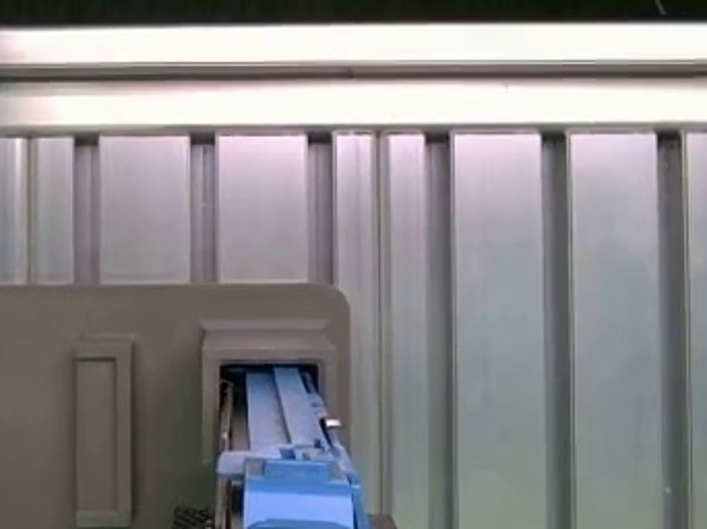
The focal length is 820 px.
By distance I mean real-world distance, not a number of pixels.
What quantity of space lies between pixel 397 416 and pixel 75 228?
12.6cm

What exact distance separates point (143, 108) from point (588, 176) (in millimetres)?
153

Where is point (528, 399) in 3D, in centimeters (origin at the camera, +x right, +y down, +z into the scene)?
(5.8, 4.5, 29.2)

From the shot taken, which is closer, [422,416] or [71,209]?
[71,209]

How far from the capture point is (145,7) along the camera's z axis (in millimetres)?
1046

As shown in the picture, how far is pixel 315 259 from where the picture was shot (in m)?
0.279

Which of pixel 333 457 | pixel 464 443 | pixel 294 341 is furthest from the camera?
pixel 464 443

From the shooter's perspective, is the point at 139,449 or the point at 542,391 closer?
the point at 139,449

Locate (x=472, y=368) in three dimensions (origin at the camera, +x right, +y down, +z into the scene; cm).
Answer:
(3.9, 3.5, 28.9)

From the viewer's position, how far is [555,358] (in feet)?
0.962

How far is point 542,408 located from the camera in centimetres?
29.3

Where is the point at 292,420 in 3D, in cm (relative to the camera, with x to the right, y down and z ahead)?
(-1.4, 3.4, 18.5)

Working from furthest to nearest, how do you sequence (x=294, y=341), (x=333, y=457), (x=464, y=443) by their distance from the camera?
(x=464, y=443) > (x=294, y=341) > (x=333, y=457)

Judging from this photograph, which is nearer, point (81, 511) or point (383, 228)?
point (81, 511)

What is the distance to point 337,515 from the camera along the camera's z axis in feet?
0.401

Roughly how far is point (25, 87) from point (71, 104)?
0.054ft

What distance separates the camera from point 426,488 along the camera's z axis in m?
0.289

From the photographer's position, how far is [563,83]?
0.943ft

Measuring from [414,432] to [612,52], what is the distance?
0.145 meters

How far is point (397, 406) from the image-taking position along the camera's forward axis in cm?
28.6

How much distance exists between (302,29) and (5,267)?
0.129m

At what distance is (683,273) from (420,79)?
0.111 meters

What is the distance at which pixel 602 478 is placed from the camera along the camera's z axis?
0.298m
